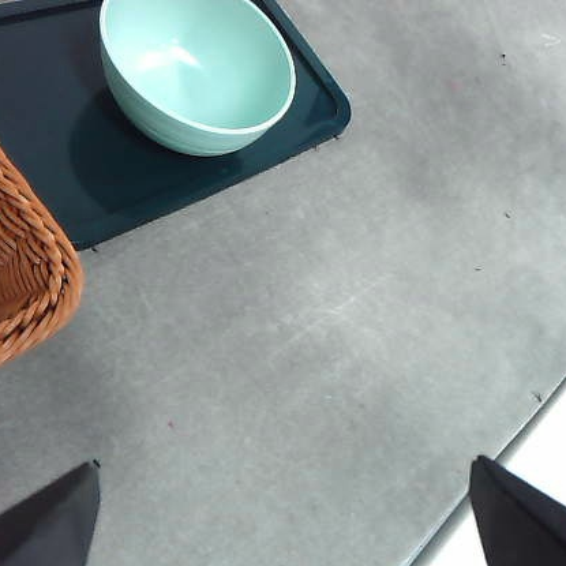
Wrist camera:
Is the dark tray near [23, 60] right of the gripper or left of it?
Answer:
Left.
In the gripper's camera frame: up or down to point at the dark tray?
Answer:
Up.
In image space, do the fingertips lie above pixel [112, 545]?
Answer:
Yes.
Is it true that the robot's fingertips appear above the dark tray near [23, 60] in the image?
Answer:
No.
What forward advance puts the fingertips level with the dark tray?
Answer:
30.9 centimetres.
